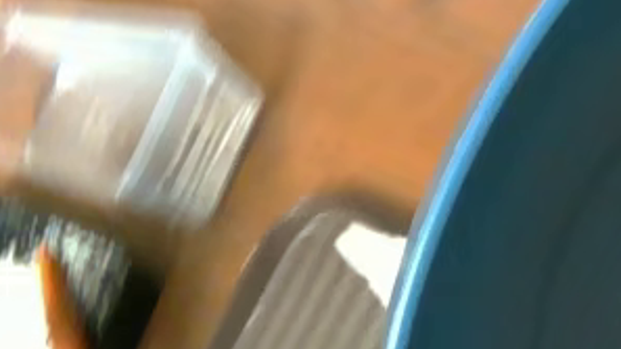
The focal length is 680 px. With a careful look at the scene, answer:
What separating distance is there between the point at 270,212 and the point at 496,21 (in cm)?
21.5

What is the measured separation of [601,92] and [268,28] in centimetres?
51.1

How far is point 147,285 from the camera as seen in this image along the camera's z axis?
1.785ft

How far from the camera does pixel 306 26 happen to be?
573 millimetres

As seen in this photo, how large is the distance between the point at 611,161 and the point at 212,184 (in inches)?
17.29

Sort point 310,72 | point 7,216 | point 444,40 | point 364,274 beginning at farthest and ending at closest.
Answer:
point 7,216 → point 310,72 → point 444,40 → point 364,274

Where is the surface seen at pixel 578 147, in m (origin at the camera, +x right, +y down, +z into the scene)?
(0.044, -0.004, 0.108)

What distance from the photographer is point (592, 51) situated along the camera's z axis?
0.103m

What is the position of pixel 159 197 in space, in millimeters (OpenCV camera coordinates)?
(-107, 16, 497)

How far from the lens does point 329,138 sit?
512 mm

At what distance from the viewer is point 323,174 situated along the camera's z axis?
50.2 cm

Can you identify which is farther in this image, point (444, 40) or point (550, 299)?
point (444, 40)

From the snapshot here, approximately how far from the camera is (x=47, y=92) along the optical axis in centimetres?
73.5

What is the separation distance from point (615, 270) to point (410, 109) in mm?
372

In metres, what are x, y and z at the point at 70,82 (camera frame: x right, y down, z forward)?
(-0.249, -0.096, 0.725)

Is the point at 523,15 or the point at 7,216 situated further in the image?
the point at 7,216

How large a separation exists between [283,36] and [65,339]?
30.1 cm

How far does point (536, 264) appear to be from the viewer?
0.359ft

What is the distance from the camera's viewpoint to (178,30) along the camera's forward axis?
0.498 metres

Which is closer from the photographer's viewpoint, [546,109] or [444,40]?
[546,109]

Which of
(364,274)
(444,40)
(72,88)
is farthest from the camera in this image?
(72,88)

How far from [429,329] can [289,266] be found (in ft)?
1.263

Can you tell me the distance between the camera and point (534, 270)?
0.359 ft
